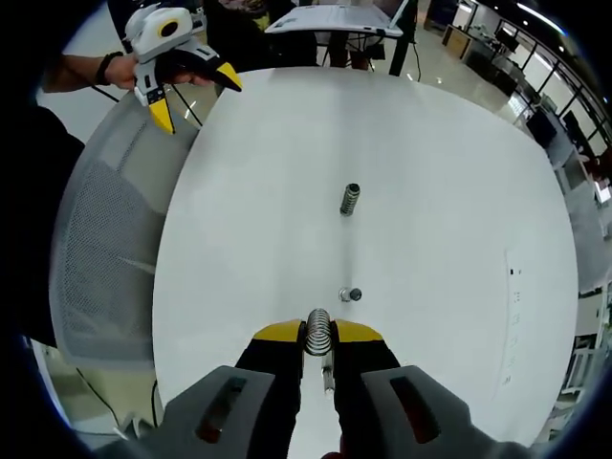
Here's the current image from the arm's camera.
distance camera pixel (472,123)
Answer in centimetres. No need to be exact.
34 cm
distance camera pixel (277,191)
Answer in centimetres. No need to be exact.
27 cm
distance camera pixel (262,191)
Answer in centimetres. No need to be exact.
27 cm
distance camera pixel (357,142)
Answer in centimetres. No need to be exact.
29 cm
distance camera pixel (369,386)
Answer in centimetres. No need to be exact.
5 cm
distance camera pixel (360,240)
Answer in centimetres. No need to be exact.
25 cm
